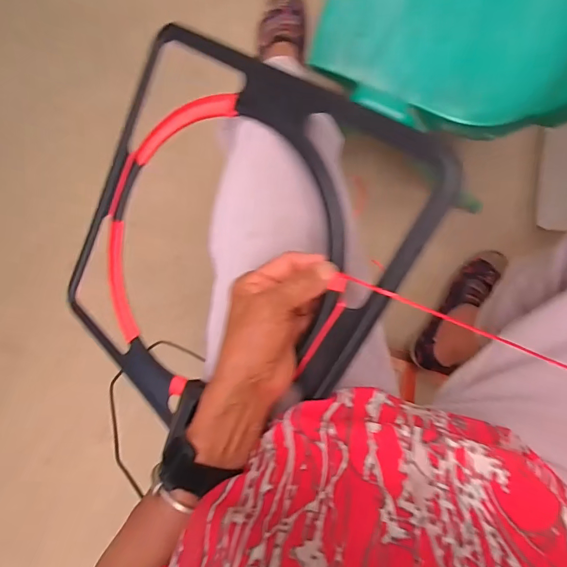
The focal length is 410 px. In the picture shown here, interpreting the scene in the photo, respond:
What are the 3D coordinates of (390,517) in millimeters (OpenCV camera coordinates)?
(62, 135, 236)

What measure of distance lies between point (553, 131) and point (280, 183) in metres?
0.600

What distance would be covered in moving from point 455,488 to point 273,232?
0.753 ft

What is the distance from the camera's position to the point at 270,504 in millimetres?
255

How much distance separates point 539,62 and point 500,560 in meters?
0.503

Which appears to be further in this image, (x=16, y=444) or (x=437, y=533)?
(x=16, y=444)

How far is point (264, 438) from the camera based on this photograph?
0.307m

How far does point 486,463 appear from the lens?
254 mm

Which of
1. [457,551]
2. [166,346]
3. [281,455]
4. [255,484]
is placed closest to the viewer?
[457,551]

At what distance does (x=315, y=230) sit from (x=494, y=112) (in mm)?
316

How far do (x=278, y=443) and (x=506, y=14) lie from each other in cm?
53.2

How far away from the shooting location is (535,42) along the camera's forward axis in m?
0.466

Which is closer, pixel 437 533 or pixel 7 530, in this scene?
pixel 437 533

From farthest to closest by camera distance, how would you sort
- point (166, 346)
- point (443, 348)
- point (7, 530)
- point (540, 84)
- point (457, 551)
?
point (7, 530) > point (166, 346) > point (443, 348) > point (540, 84) > point (457, 551)

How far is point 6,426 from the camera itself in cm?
117.2

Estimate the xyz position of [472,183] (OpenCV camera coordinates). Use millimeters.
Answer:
(340, -181, 739)

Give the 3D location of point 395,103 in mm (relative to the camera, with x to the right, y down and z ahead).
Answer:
(136, -218, 496)

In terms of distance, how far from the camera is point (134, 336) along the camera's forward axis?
431 millimetres

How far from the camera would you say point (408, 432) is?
27.6 centimetres

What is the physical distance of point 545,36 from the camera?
0.461 meters

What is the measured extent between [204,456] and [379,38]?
1.615ft

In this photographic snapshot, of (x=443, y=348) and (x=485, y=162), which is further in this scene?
(x=485, y=162)

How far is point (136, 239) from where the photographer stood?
74.1 centimetres
